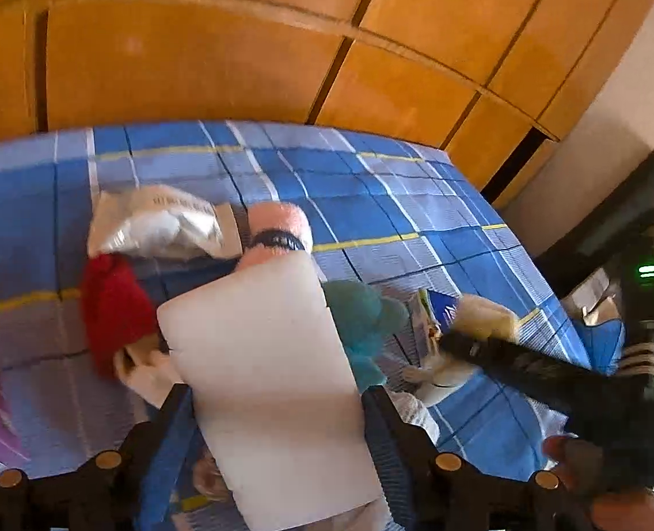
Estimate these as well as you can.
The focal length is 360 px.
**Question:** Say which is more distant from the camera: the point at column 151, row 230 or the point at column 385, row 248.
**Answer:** The point at column 385, row 248.

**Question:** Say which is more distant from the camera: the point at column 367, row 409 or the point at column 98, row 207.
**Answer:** The point at column 98, row 207.

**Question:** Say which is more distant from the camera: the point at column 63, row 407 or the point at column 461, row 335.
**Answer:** The point at column 461, row 335.

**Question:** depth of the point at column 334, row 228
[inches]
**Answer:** 13.9 inches.

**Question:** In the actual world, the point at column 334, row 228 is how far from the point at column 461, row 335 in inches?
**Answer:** 7.2 inches.

